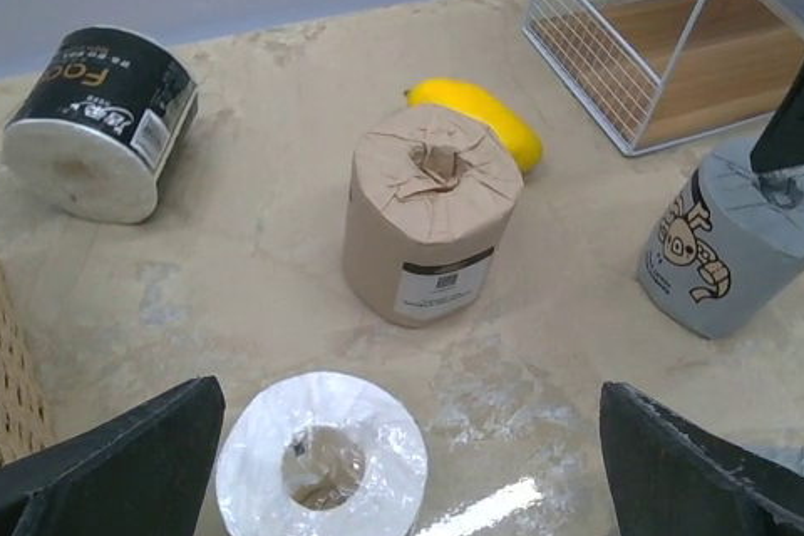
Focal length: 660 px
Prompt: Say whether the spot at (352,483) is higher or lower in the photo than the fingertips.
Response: Lower.

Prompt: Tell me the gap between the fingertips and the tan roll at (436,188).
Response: 259 mm.

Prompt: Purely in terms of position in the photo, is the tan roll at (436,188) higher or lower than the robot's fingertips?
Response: Higher.

